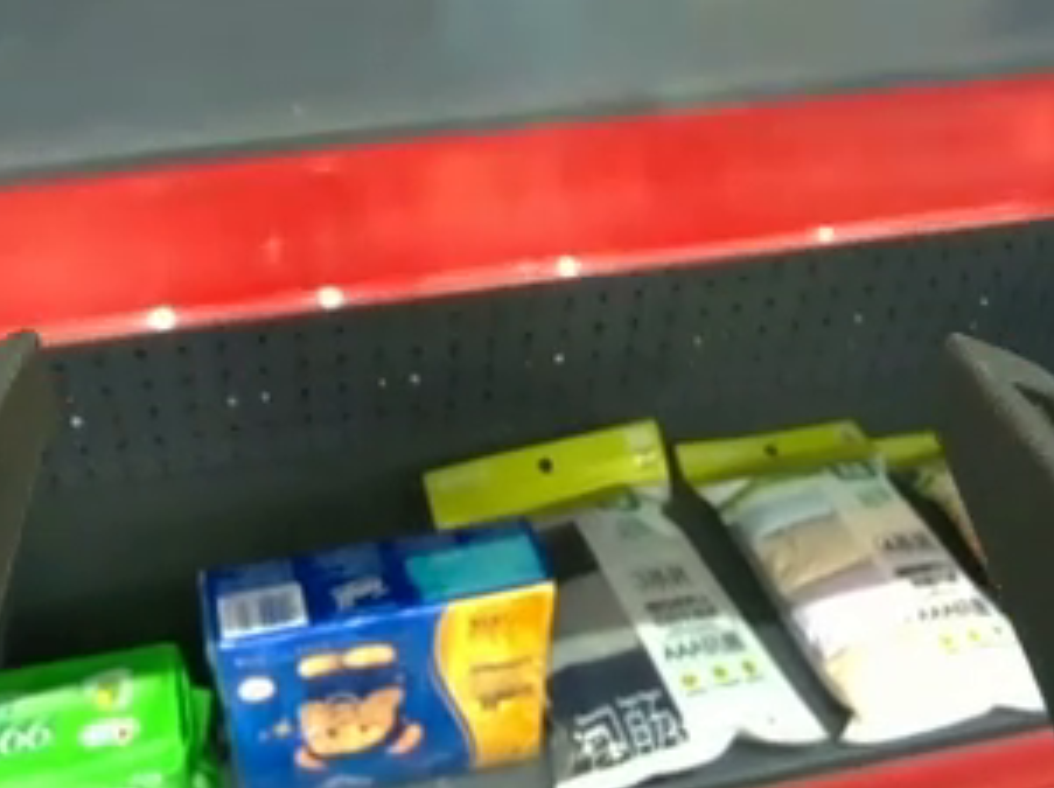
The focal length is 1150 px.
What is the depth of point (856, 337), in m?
0.78
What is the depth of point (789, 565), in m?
0.69
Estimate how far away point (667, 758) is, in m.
0.59
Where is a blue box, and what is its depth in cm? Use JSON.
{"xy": [379, 642], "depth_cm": 52.7}
